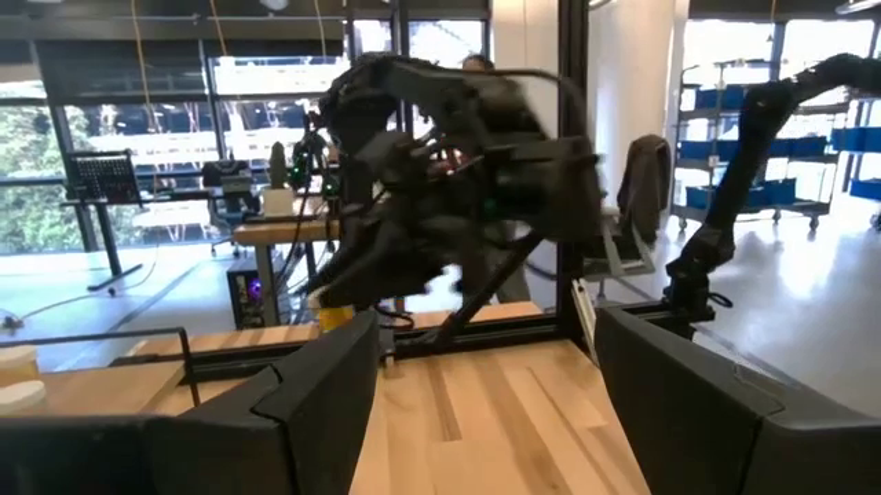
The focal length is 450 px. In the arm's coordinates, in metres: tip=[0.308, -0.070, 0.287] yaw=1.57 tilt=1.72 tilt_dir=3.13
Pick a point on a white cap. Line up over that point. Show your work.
White cap: at (22, 393)
Where the gripper would land: below the image
Error right in the image ≈ -0.273 m
Error up in the image ≈ 0.144 m
Image right, in the arm's axes = (cos(yaw), sin(yaw)) = (cos(1.57), sin(1.57)) = (0.001, 1.000)
Image up, in the arm's axes = (-sin(yaw), cos(yaw)) = (-1.000, 0.001)
Move = error right × image right + error up × image up = -0.273 × (0.001, 1.000) + 0.144 × (-1.000, 0.001) = (-0.144, -0.273) m
New position = tip + move = (0.308, -0.070) + (-0.144, -0.273) = (0.164, -0.343) m
Length of the move = √((-0.144)² + (-0.273)²) = 0.309 m
Lined up before moving (within 0.02 m)? 0.309 ≥ 0.02, so no
